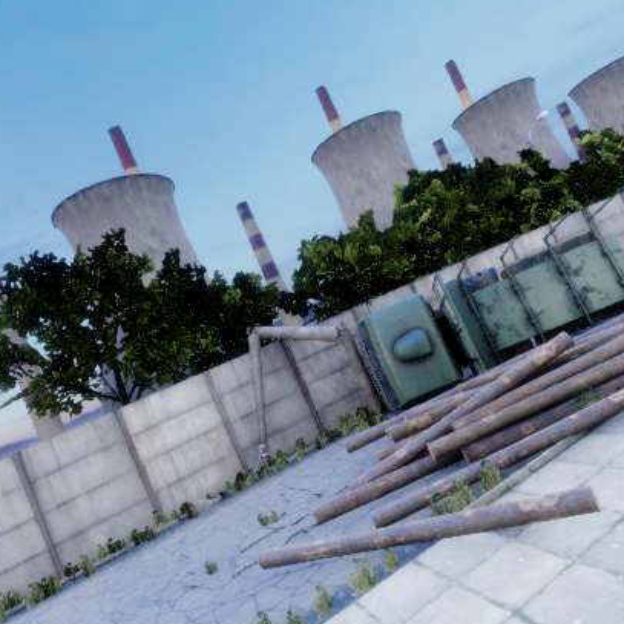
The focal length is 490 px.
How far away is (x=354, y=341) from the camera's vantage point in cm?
1811

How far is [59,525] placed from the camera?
46.1ft

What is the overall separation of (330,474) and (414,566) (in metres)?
5.93

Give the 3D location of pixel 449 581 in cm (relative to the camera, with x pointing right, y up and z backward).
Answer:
(172, -336, -618)

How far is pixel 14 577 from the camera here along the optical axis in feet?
44.1

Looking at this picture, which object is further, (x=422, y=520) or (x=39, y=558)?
(x=39, y=558)

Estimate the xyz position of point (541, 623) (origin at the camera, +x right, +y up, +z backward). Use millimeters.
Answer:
(2265, -3066, -4902)

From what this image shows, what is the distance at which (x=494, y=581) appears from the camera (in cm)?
582

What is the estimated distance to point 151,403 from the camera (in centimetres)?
1556

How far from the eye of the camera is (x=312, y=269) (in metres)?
20.9

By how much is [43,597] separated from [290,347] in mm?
9716

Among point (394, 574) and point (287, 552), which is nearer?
point (394, 574)

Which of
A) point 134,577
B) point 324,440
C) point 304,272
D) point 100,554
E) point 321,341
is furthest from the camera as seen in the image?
point 304,272

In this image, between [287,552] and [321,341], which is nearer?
[287,552]

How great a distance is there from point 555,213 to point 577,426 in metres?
20.4

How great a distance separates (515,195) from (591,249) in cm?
1080

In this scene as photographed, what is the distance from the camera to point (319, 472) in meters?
13.2

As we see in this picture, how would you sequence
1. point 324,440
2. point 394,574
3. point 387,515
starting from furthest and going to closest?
1. point 324,440
2. point 387,515
3. point 394,574

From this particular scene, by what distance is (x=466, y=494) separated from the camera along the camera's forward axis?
7669mm

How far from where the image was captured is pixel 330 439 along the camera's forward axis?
1592 cm

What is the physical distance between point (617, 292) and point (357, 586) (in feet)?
42.2

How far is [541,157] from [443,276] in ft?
37.0

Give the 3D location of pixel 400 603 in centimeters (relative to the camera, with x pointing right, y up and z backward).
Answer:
(111, -363, -618)
